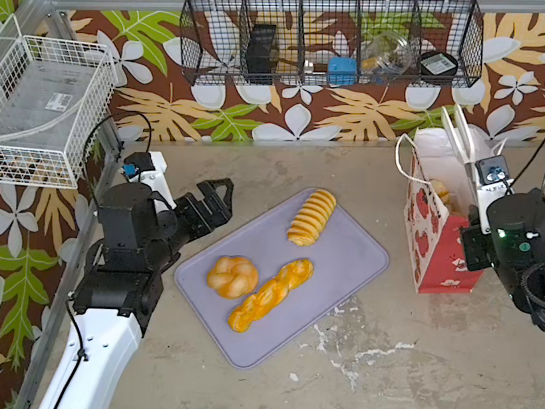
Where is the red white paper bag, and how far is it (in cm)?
(437, 201), 79.5 cm
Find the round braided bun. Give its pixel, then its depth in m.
(230, 278), 0.959 m
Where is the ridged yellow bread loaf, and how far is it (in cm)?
(307, 223), 103.2 cm
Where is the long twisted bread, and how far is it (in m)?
(293, 273), 0.976 m
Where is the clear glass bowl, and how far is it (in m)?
(388, 56), 0.978 m
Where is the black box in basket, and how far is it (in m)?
(260, 50), 1.028 m
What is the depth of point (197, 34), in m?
1.00
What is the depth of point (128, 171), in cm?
66.4
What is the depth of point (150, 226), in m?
0.59
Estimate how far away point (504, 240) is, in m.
0.50
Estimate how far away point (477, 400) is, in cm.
84.5
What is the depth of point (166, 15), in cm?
99.7
